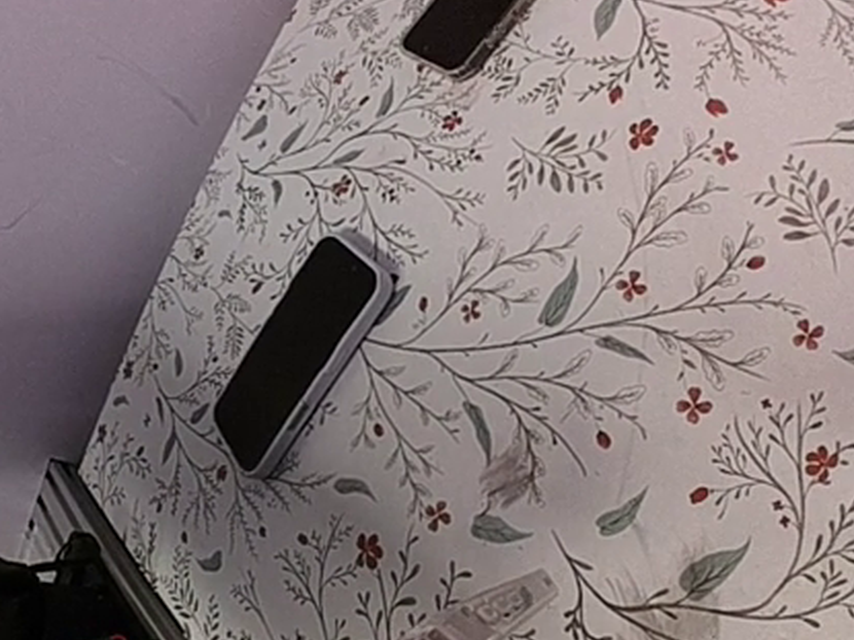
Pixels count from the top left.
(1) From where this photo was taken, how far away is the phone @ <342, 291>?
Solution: I'd say 40.2 cm.
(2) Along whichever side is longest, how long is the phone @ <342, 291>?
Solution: Around 14.8 cm, longest side.
